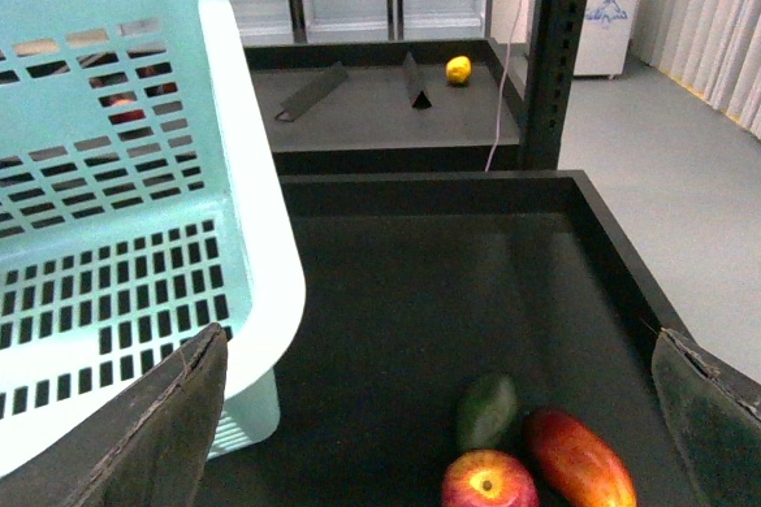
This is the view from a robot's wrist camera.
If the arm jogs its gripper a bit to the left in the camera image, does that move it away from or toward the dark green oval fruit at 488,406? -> away from
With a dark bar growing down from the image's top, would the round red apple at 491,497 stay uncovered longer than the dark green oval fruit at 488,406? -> yes
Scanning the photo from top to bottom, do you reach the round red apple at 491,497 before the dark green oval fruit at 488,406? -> no
